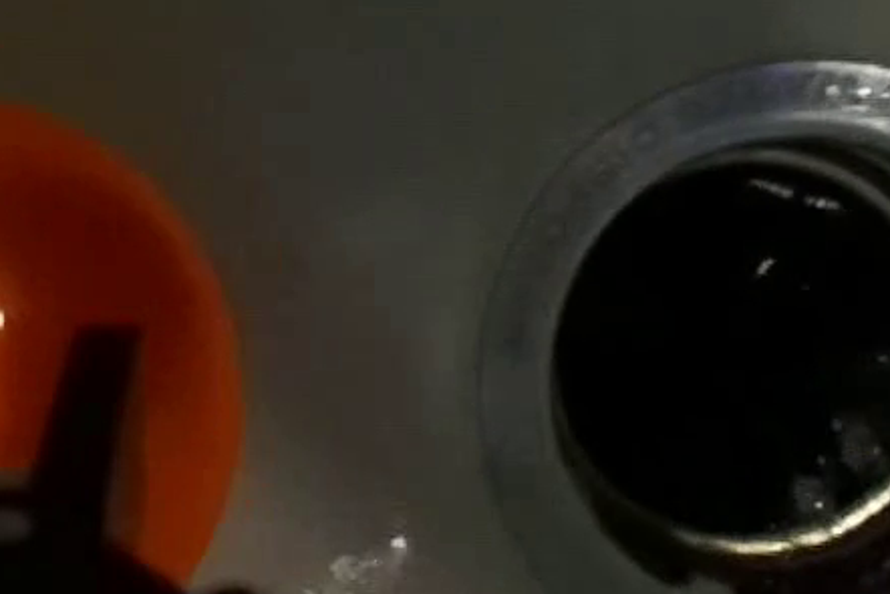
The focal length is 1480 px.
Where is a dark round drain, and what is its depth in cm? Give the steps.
Pixel: (752, 349)
Opposite edges: (678, 537), (830, 164)
Span in the image = √((830 − 678)² + (537 − 164)²) = 403 px
Real span ≈ 7.2 cm
Depth = focal length × real span ÷ span in the image = 1480 × 7.2 ÷ 403 = 26.4 cm
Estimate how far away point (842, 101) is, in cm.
25.8
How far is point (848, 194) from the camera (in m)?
0.261
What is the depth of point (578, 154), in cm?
26.1
